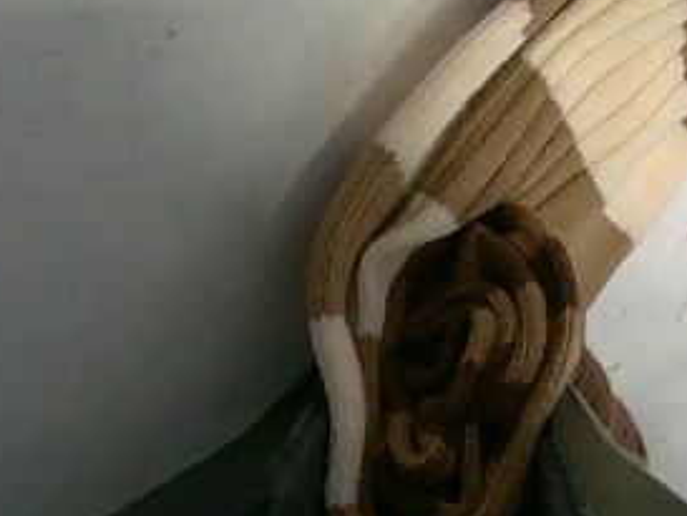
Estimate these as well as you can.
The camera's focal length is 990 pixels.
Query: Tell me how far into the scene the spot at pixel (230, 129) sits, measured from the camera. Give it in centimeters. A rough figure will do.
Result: 12 cm
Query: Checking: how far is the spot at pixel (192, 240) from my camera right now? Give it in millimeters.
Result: 122 mm
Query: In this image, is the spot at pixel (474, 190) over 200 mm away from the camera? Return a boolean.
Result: false
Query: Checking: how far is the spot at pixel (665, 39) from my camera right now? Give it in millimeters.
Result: 144 mm
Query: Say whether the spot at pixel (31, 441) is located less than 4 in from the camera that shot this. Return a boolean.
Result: false
